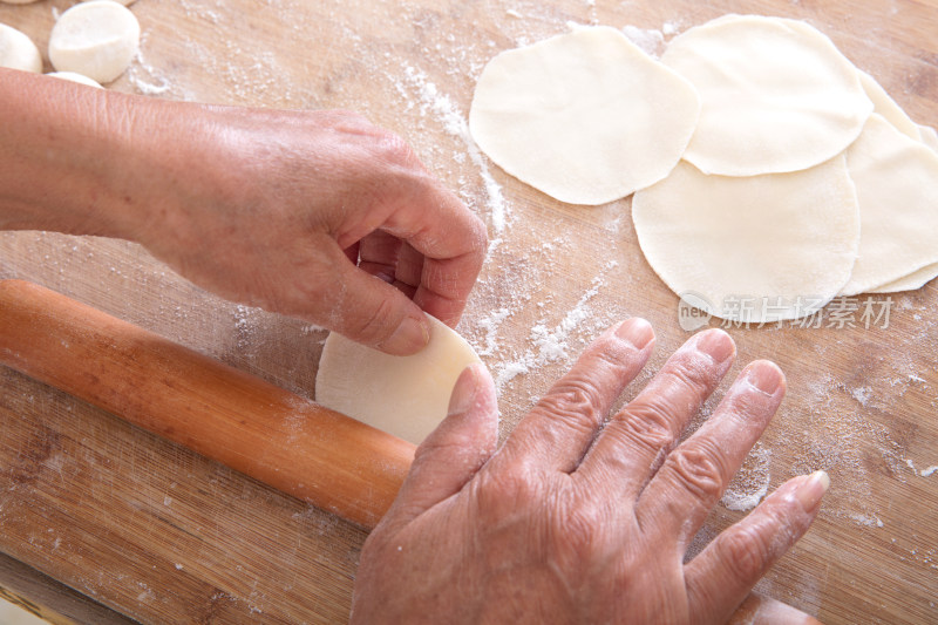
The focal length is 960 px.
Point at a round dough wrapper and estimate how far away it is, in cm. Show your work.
Position in the image: (752, 239)
Edges: (637, 232), (857, 242)
Size in the image = √((857 − 637)² + (242 − 232)²) = 220 px
Real size ≈ 8.7 cm
Depth = focal length × real size / size in the image = 960 × 8.7 / 220 = 38.0 cm
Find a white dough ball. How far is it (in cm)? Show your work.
Position in the image: (74, 79)
Edges: (46, 74), (102, 87)
Size in the image = √((102 − 46)² + (87 − 74)²) = 57 px
Real size ≈ 2.4 cm
Depth = focal length × real size / size in the image = 960 × 2.4 / 57 = 40.4 cm
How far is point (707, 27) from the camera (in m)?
0.409
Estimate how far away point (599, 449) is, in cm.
30.7
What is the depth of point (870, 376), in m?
0.369
